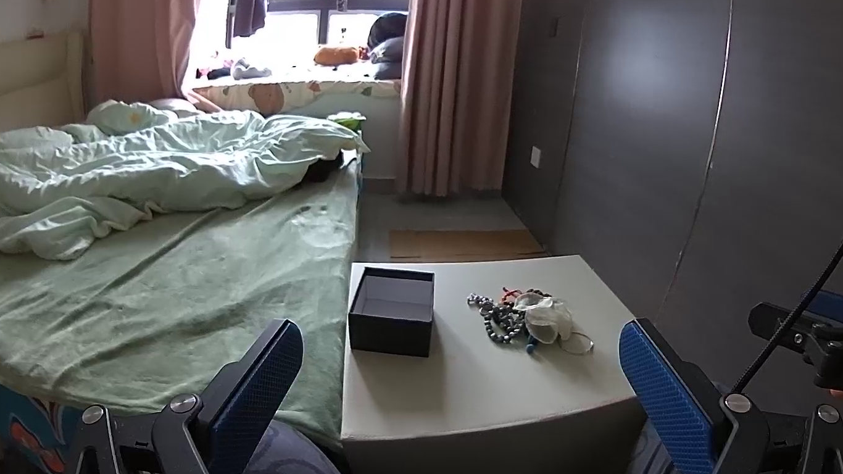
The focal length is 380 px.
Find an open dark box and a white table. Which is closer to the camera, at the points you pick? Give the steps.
Open dark box: pixel (391, 310), depth ≈ 46.8 cm
White table: pixel (487, 392), depth ≈ 41.0 cm
Depths: 41.0 < 46.8
Closer to the camera: white table
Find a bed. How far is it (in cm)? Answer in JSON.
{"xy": [147, 275], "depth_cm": 50.7}
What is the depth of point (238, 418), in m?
0.071
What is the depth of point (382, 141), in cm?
205.1
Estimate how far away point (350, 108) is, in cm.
194.8
